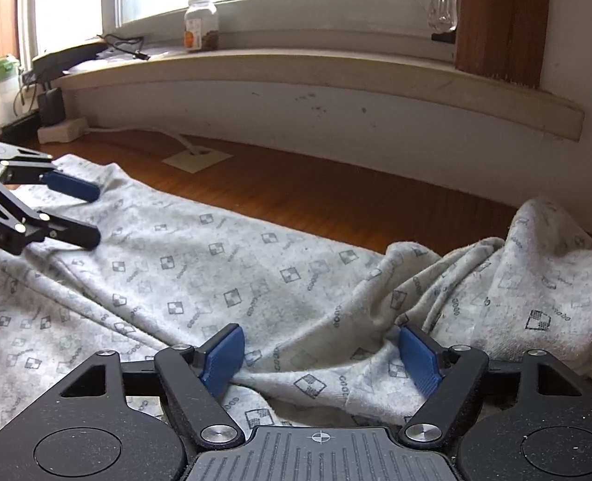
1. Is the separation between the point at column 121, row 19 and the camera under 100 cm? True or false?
True.
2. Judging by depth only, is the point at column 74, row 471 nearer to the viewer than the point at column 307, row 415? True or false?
True.
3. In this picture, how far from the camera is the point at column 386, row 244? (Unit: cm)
23.5 cm.
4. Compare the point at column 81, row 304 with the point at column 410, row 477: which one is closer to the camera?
The point at column 410, row 477.
